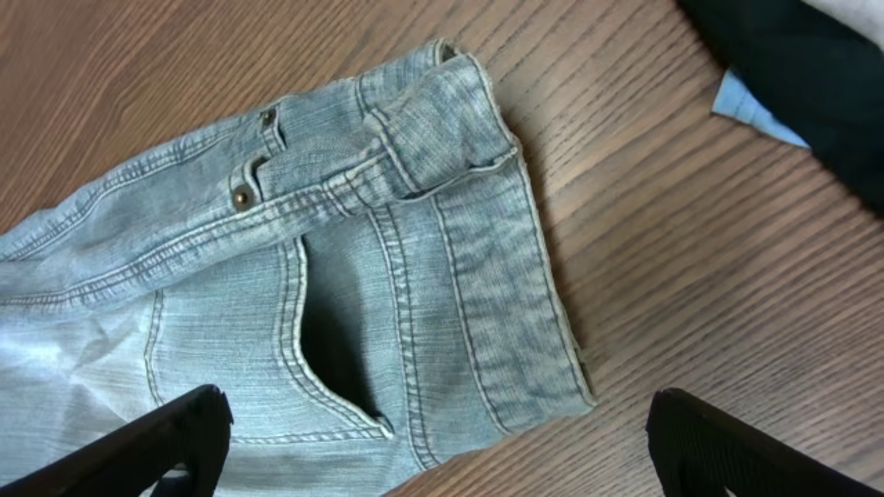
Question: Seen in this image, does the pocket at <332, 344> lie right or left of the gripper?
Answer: left

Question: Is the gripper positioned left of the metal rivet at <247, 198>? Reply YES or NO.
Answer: NO

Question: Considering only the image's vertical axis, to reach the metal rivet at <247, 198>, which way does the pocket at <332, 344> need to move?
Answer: up

